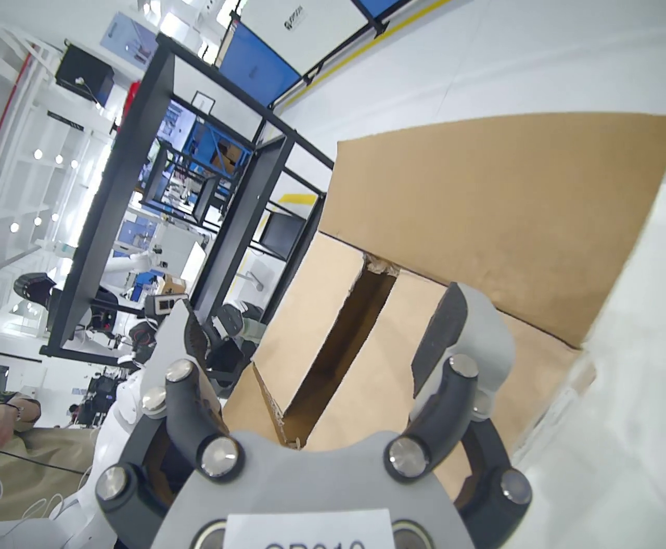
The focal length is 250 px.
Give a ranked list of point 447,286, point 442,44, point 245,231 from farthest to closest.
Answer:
point 442,44, point 245,231, point 447,286

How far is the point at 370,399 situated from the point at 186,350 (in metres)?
0.16

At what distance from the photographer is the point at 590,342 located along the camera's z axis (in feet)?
0.40

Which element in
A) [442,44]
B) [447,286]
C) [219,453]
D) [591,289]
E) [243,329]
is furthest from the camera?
[442,44]

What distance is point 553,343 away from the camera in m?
0.13

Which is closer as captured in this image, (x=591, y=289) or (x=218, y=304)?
(x=591, y=289)

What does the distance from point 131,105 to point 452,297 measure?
72.9 cm

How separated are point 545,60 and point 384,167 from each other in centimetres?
134.1

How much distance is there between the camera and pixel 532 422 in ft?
0.43

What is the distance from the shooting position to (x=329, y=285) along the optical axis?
312 mm

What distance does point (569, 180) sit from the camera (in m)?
0.13

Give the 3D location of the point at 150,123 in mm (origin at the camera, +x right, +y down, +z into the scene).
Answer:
(-464, -394, 636)

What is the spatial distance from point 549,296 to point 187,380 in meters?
0.18

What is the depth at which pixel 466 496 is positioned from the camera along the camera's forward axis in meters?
0.07

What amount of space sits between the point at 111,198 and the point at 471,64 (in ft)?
5.55

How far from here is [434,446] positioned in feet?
0.20

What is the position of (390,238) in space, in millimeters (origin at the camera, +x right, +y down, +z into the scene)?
(63, -33, 248)

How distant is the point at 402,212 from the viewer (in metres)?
0.23

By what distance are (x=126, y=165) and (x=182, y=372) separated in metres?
0.74

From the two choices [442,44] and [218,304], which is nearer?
[218,304]

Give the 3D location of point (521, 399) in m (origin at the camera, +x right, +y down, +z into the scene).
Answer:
(0.112, 0.073, 0.138)

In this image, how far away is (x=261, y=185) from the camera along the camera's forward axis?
28.28 inches

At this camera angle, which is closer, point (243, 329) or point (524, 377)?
point (524, 377)
